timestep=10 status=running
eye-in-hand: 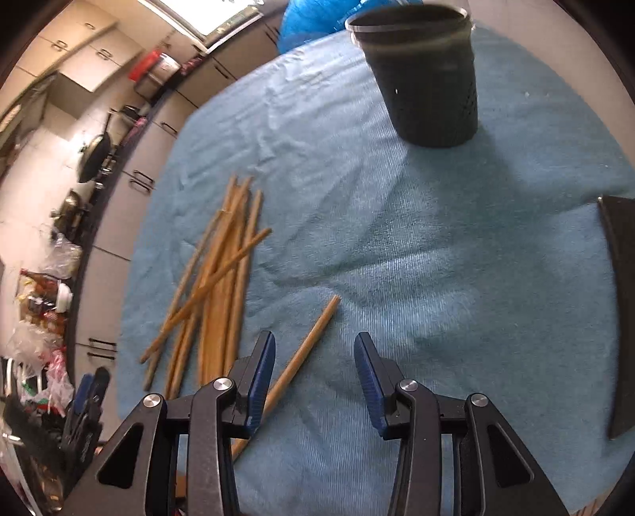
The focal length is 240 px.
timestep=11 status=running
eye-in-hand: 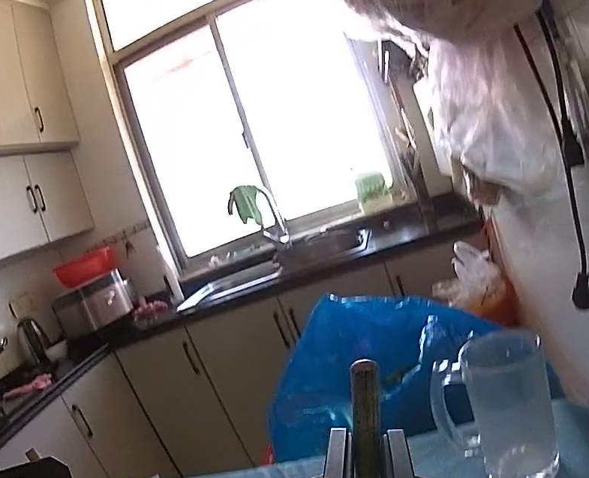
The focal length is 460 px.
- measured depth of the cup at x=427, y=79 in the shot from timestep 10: 95 millimeters
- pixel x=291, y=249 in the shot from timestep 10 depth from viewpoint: 181 millimeters
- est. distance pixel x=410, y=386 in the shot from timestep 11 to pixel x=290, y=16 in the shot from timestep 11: 1883 millimeters
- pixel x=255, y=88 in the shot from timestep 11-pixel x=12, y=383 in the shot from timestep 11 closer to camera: pixel x=12, y=383 in the shot from timestep 11
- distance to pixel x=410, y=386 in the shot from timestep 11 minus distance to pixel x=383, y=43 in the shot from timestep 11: -690 millimeters
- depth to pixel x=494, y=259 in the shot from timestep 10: 111 millimeters
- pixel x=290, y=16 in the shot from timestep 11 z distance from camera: 1984 millimeters
